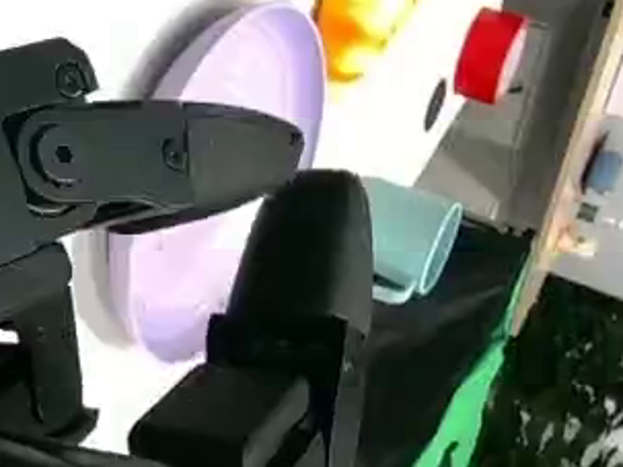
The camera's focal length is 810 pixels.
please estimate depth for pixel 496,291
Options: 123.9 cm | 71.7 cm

123.9 cm

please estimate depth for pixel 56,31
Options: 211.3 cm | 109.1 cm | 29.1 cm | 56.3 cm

29.1 cm

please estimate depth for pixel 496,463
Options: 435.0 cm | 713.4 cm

435.0 cm

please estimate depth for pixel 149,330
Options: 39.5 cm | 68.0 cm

39.5 cm

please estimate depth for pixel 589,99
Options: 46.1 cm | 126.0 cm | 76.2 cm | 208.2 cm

208.2 cm

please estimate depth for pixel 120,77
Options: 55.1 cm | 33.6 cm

33.6 cm

